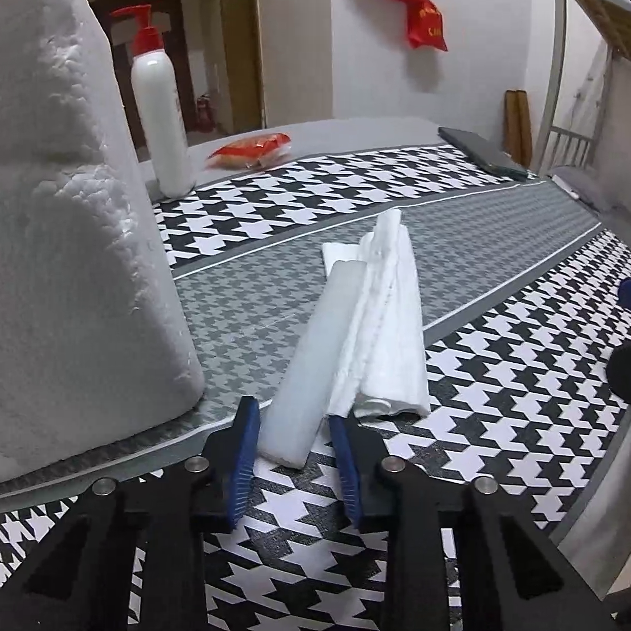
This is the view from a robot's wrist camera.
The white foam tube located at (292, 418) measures 0.8 inches across.
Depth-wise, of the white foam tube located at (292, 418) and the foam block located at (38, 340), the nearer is the foam block.
